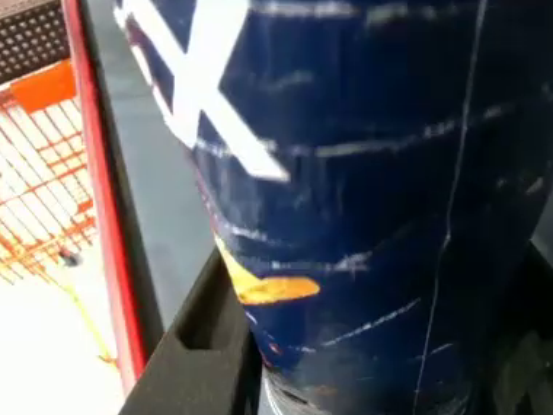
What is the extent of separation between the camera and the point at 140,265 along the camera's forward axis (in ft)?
0.690

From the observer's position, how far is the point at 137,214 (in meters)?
0.231

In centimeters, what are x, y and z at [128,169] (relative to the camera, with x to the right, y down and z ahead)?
(-7.4, -1.9, 25.4)

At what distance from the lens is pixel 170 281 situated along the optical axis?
20.1cm

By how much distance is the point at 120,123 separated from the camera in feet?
0.930

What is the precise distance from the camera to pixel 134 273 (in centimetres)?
20.8

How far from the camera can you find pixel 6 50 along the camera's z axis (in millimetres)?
643

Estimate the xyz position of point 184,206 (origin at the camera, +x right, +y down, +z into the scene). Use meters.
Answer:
(-0.043, -0.001, 0.231)

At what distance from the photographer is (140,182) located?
0.807 ft

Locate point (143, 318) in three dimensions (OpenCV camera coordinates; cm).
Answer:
(-5.1, 4.3, 19.2)

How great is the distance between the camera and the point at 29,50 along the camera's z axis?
65.6 centimetres

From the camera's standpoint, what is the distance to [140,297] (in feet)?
0.653
